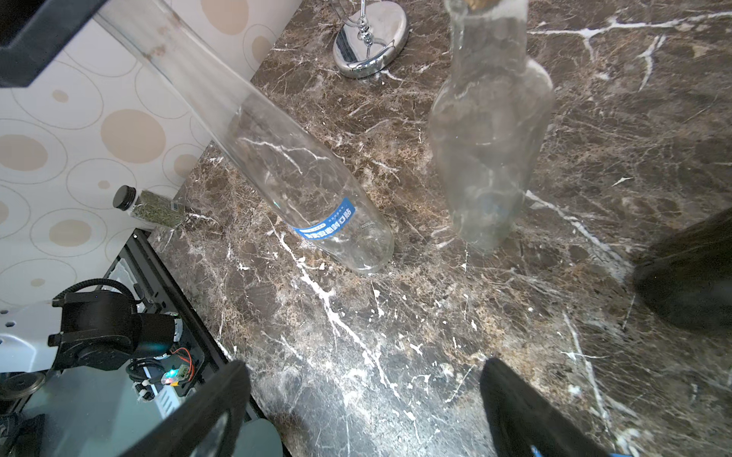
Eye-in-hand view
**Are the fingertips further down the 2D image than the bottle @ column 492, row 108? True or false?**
true

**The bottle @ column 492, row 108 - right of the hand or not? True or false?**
true

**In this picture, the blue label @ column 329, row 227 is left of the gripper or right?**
left

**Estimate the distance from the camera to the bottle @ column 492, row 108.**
4.7 inches

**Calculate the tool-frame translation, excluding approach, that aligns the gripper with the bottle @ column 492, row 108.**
2.3 inches to the right; 3.2 inches up

